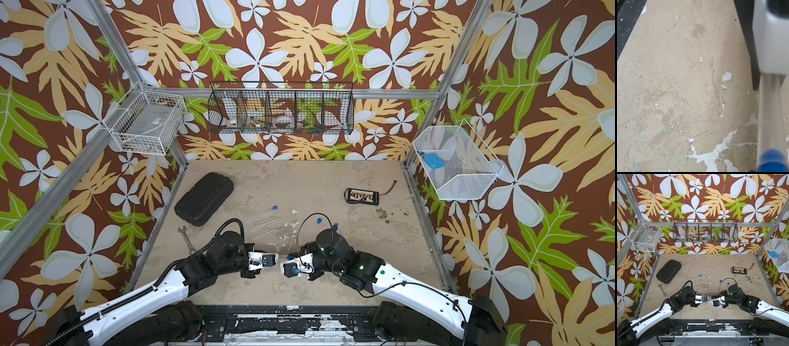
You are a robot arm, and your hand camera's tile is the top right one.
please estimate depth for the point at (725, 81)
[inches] 11 in
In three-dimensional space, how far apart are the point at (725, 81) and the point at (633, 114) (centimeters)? 11 cm
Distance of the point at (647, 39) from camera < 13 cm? no
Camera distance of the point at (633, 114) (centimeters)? 25 cm
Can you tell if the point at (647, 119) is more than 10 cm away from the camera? yes
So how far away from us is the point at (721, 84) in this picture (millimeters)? 290 mm
